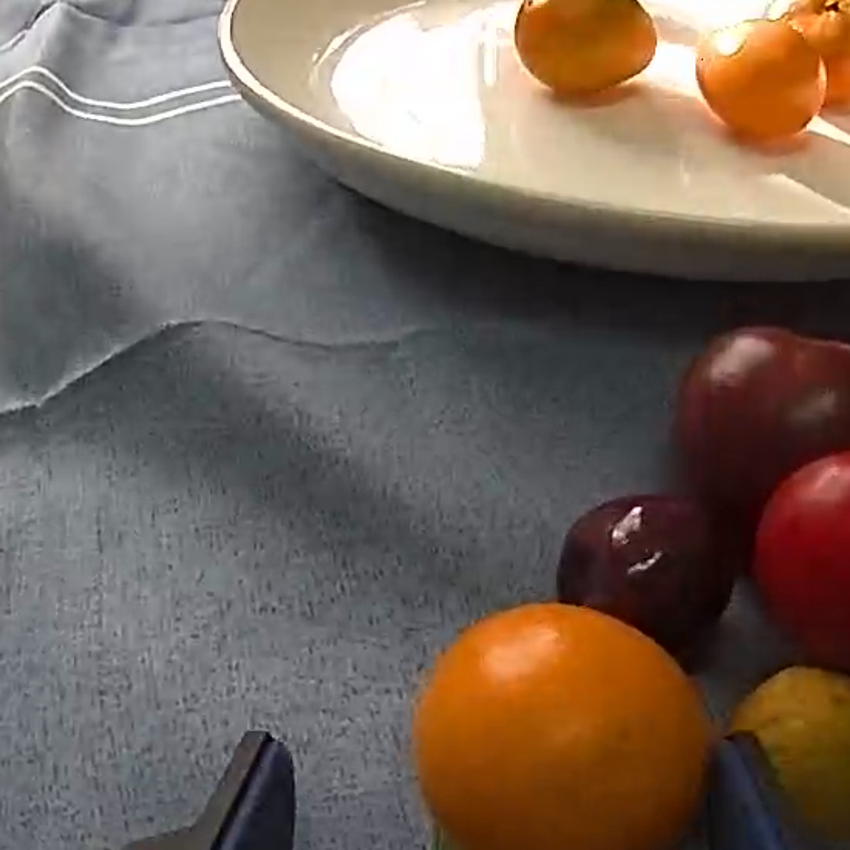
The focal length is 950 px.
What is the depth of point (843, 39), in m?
0.245
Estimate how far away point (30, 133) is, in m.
0.235
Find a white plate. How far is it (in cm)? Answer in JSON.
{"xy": [373, 39], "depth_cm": 28.0}
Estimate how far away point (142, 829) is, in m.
0.131
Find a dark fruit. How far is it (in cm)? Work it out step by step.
Pixel: (648, 561)
Edge pixels: (574, 525), (727, 600)
Size in the image = √((727 - 574)² + (600 - 525)²) = 170 px
Actual size ≈ 2.6 cm
Distance from the camera = focal length · actual size / size in the image = 950 · 2.6 / 170 = 14.5 cm
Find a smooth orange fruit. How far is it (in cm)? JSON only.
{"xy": [563, 744], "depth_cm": 10.5}
